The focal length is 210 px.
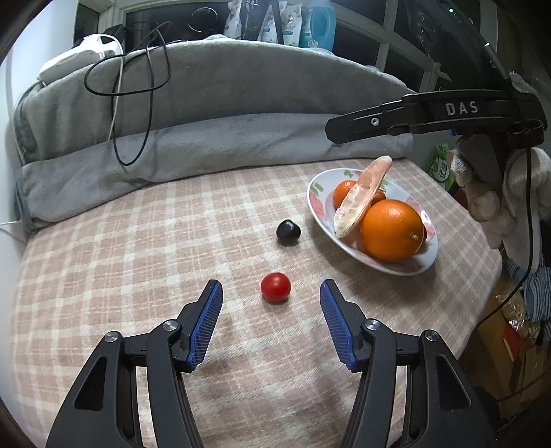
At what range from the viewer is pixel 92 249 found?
0.587ft

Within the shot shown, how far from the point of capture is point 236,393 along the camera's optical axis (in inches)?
4.51

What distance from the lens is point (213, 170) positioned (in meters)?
0.29

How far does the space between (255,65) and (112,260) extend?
0.32 m

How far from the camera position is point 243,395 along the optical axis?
11.4 cm

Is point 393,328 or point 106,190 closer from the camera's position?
point 393,328

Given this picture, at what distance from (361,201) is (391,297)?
10.3 centimetres

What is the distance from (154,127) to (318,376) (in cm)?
36.2

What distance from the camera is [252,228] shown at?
232 mm

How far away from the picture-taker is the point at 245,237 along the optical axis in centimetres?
22.1

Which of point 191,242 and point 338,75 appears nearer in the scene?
point 191,242

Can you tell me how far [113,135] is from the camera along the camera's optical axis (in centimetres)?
22.8

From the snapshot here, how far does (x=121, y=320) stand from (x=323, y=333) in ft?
0.57

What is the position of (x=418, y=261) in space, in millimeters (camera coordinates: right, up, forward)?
(158, -35, 187)

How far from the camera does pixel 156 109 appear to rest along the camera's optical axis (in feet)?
0.79

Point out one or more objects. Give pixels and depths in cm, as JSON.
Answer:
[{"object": "big orange", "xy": [392, 230], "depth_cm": 16.5}, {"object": "checked cloth", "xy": [121, 262], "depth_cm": 17.7}, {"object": "cherry tomato", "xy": [276, 287], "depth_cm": 16.4}, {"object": "rolled grey blanket", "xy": [207, 152], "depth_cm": 27.0}, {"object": "plate", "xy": [318, 193], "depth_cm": 24.5}, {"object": "dark fruit", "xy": [289, 232], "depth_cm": 21.1}]

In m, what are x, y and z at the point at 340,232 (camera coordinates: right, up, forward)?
(0.064, -0.003, 0.193)

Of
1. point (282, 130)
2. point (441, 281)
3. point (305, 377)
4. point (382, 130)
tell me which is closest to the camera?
point (382, 130)
